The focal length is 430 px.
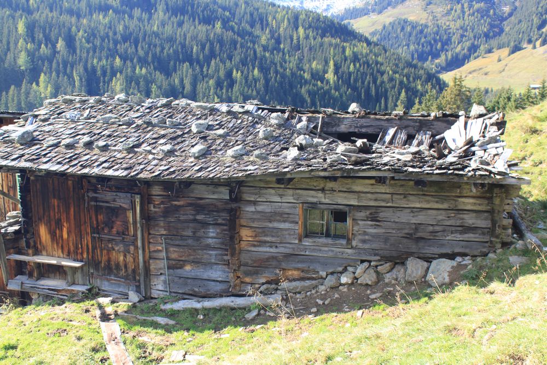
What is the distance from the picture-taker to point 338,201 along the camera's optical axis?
8.56m

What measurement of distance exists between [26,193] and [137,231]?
3091mm

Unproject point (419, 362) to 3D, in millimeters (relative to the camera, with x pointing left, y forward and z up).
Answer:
(-1663, 4922, -2045)

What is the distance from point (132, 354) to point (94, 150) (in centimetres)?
458

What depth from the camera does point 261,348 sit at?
6.95 meters

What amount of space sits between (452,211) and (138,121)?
7607 mm

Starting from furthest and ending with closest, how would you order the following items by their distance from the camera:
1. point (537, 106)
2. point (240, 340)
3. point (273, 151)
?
1. point (537, 106)
2. point (273, 151)
3. point (240, 340)

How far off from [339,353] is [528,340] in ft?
7.56

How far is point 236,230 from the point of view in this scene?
29.6 ft

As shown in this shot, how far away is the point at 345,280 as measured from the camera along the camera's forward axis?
8.44 meters

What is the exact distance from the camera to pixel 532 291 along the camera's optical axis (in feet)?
19.6

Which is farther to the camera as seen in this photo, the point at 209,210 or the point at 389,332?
the point at 209,210

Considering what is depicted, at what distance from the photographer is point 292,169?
7.91 meters

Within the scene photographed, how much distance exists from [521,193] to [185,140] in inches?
389

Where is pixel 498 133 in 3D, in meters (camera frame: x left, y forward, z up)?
(-4.39, 8.45, 0.95)

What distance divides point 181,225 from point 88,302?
2892 millimetres

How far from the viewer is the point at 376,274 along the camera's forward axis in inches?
329

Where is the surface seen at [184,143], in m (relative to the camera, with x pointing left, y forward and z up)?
(2.00, 9.66, 0.87)

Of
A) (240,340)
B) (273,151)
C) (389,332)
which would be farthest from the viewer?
(273,151)

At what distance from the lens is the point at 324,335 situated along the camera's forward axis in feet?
22.0

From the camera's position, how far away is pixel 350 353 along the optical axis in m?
5.84

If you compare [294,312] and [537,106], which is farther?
[537,106]
